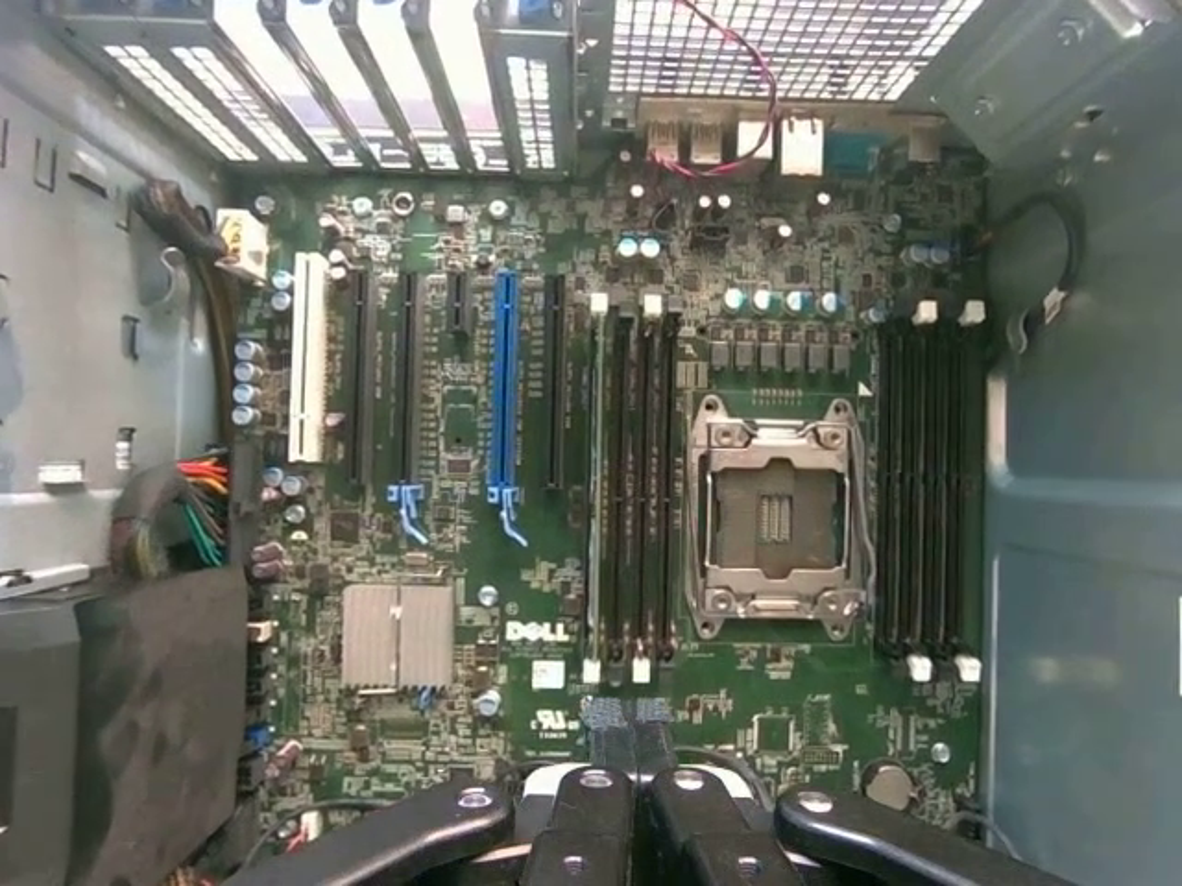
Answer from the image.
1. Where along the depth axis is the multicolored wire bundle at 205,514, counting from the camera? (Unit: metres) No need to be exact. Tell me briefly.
Approximately 0.28 meters.
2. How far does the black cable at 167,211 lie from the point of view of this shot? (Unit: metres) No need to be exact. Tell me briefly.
Somewhere near 0.25 meters.
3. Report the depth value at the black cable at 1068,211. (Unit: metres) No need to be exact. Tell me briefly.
About 0.26 meters.
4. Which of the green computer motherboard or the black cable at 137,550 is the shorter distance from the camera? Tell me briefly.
The black cable, I think.
